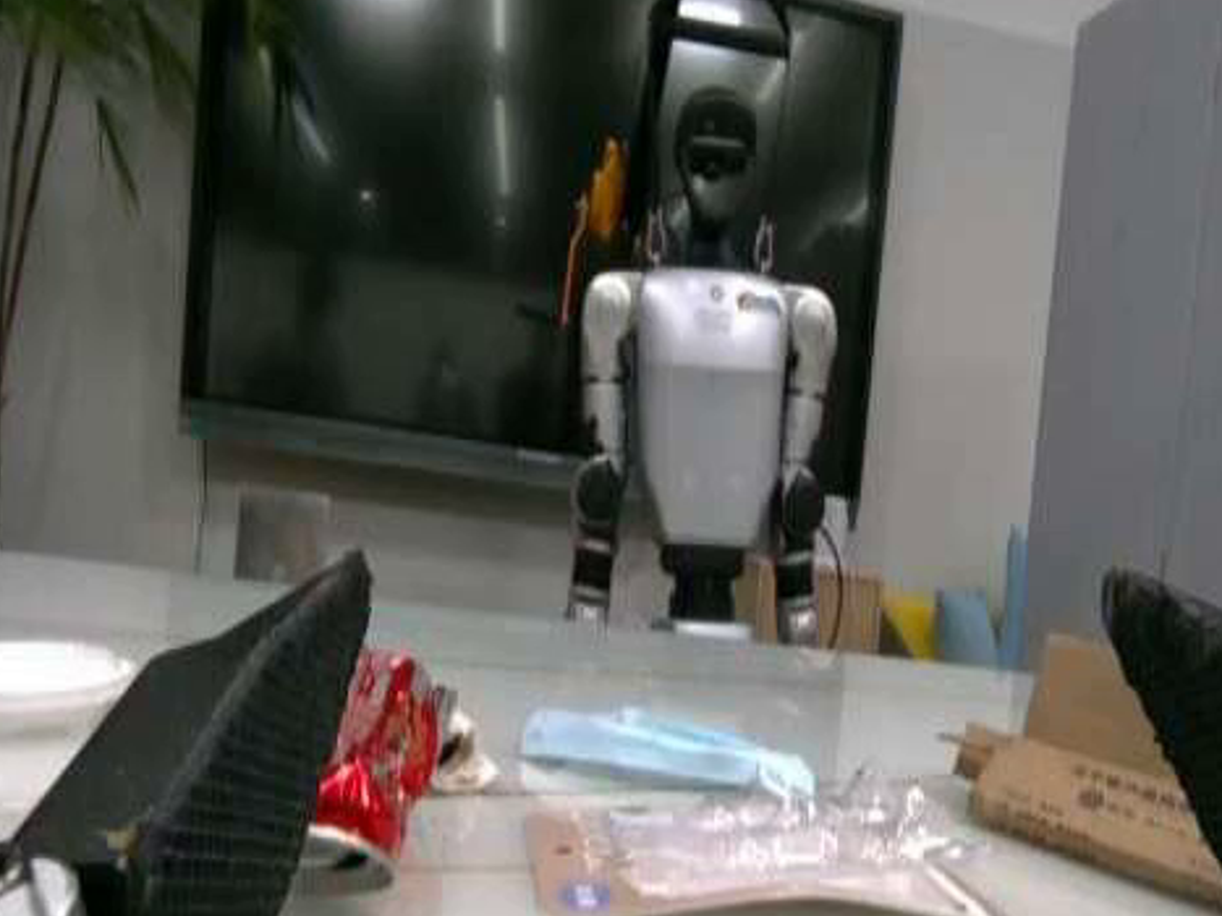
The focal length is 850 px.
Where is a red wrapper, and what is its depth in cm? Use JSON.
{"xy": [370, 762], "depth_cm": 28.0}
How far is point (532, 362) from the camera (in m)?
2.47
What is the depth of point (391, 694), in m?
0.33
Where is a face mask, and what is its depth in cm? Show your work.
Pixel: (665, 752)
Edge pixels: (527, 727), (812, 771)
Span in pixels = √((812 - 527)² + (771 - 727)²) = 288 px
Physical span ≈ 16.8 cm
Depth = focal length × physical span / span in pixels = 850 × 16.8 / 288 = 49.6 cm
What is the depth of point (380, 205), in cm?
238.0
